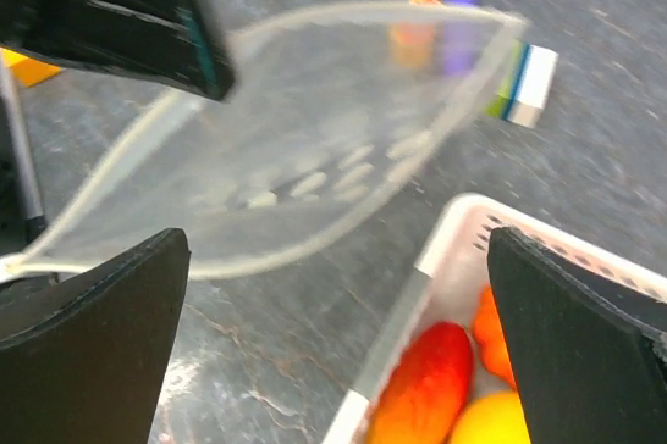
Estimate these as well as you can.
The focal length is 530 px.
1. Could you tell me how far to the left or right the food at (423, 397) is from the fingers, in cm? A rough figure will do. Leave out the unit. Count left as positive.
-5
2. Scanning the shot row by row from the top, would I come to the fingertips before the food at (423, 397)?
yes
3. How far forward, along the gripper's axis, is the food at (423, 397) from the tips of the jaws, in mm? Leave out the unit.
15
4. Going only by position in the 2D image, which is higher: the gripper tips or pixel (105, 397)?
the gripper tips
